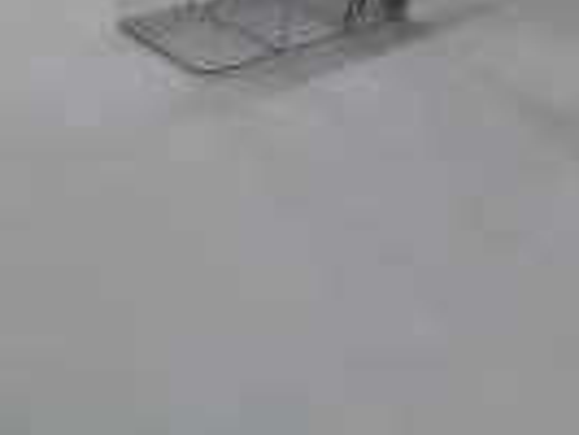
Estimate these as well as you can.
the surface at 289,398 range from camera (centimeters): 23.0
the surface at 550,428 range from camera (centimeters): 23.9
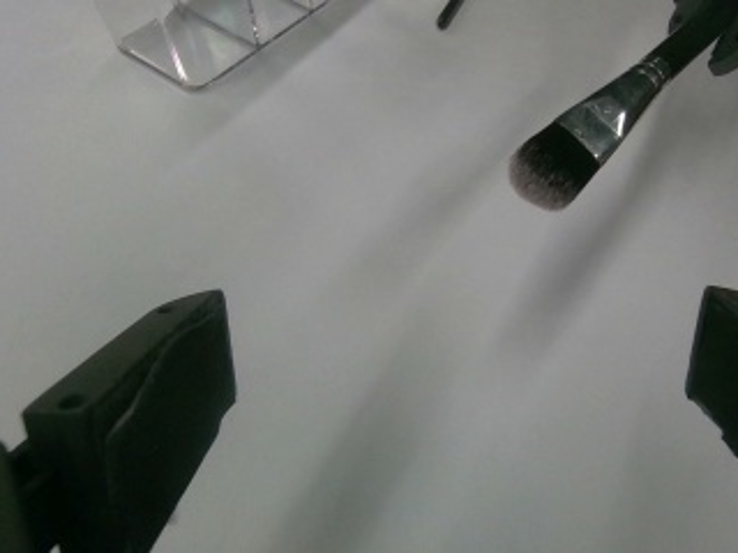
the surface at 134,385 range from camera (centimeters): 6.7
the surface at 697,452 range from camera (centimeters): 15.8
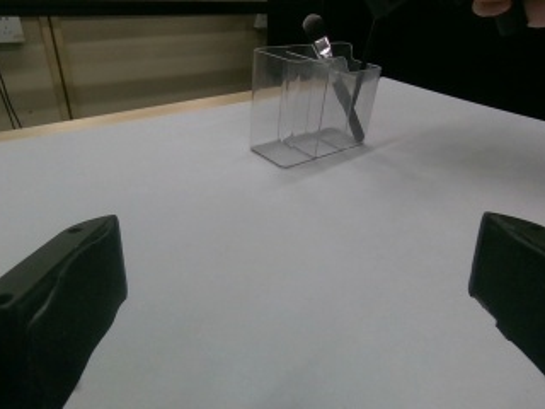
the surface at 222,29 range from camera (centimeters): 160.3
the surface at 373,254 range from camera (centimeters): 25.9
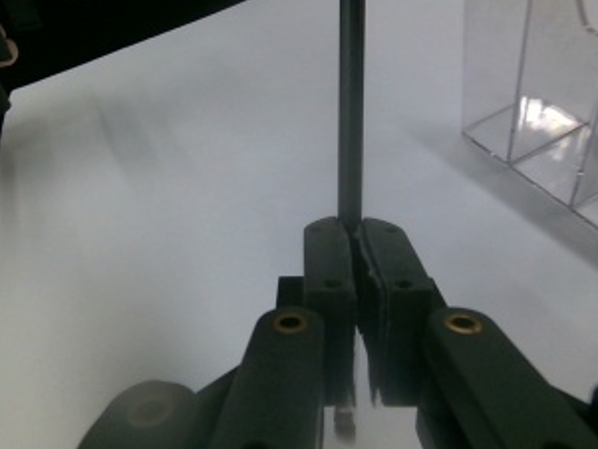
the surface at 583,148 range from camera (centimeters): 17.8
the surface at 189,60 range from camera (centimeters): 43.0
